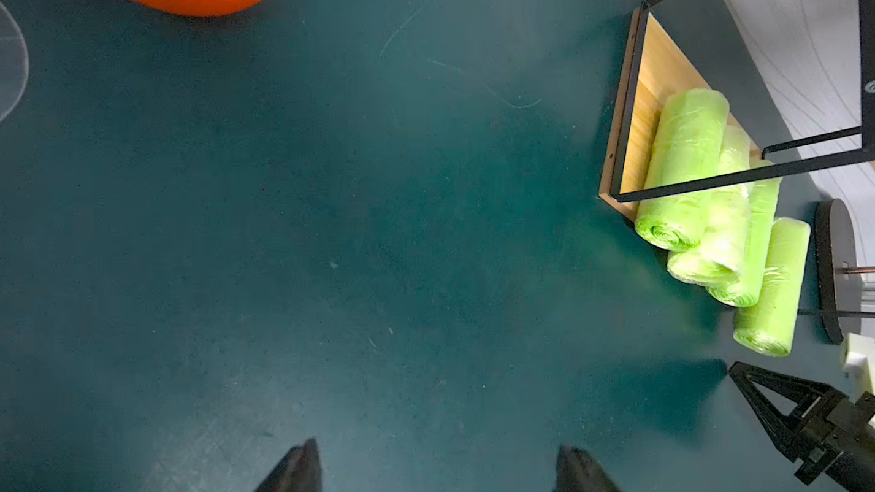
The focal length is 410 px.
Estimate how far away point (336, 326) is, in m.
0.22
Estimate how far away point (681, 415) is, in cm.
39.2
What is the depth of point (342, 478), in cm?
21.7
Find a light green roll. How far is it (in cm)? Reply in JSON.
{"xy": [763, 323], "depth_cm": 41.4}
